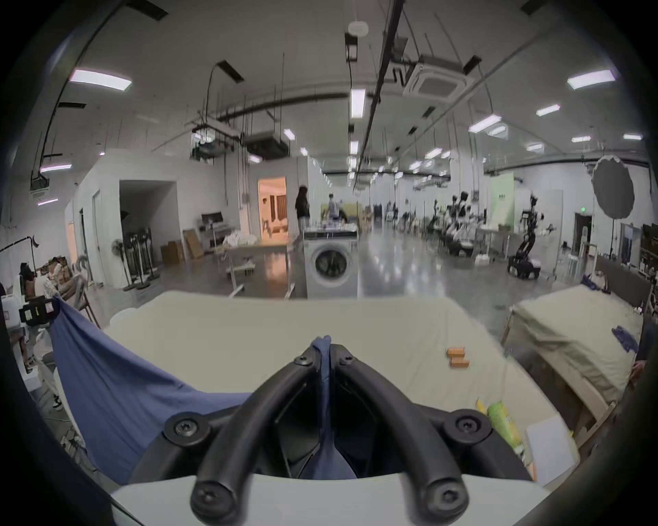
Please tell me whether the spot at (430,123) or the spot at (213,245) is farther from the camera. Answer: the spot at (430,123)
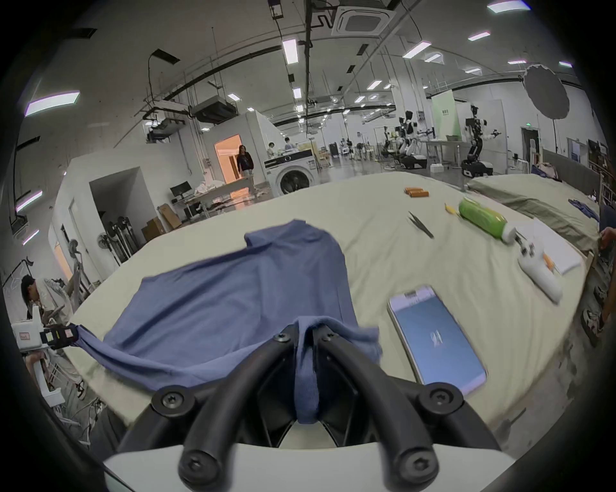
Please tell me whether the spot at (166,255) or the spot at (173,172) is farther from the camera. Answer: the spot at (173,172)
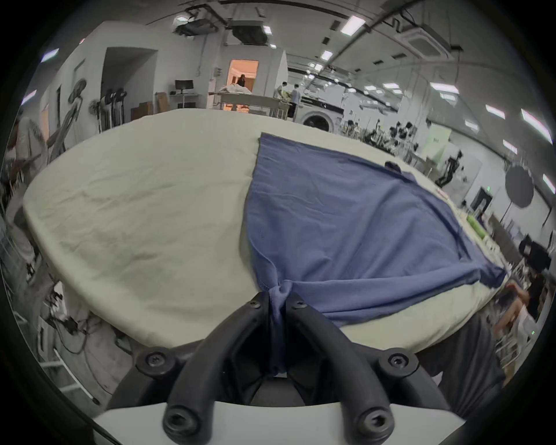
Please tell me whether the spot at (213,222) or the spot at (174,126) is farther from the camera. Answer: the spot at (174,126)
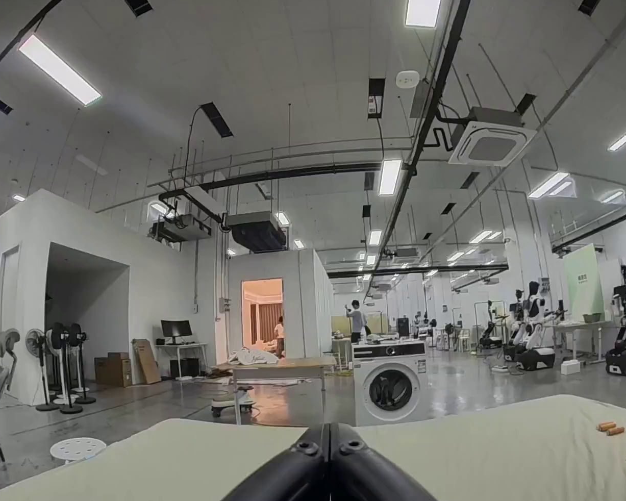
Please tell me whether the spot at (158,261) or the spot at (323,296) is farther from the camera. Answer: the spot at (323,296)
